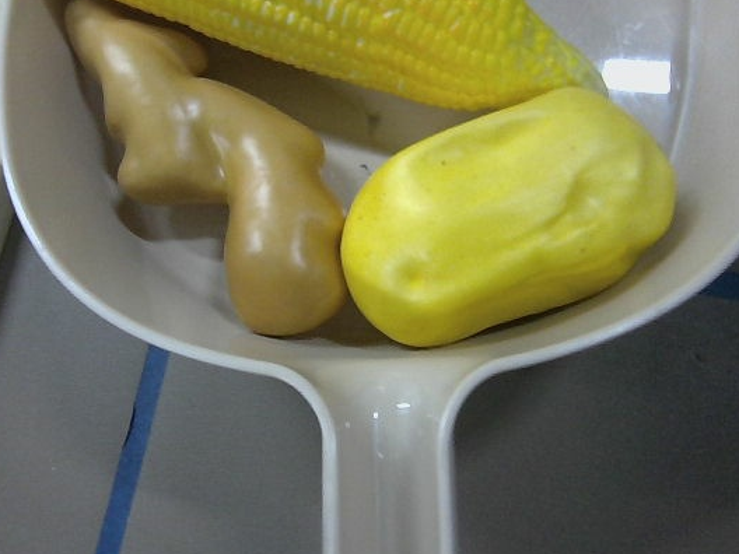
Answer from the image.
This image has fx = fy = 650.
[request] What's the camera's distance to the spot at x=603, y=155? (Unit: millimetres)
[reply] 168
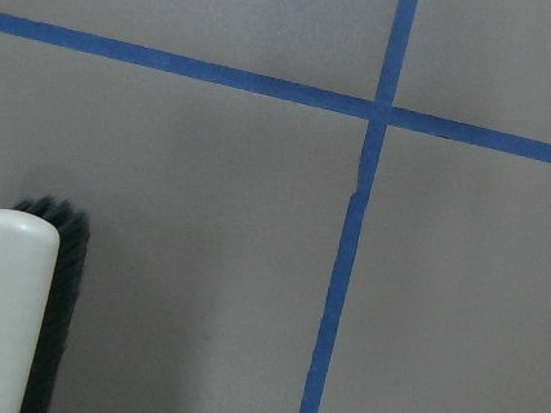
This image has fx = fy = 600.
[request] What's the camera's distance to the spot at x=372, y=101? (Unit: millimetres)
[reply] 320
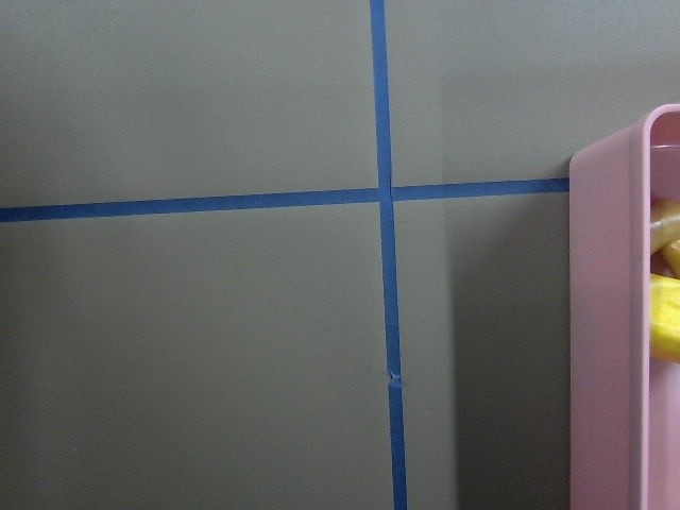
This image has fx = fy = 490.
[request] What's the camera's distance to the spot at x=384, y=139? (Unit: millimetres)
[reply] 346
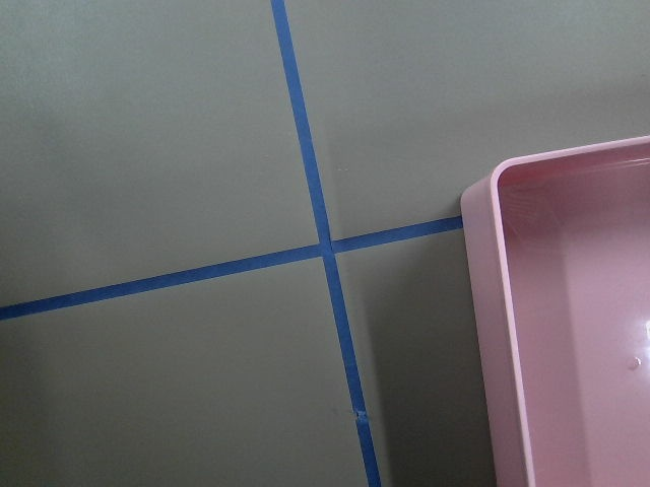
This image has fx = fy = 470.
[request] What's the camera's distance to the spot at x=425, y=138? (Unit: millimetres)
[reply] 358
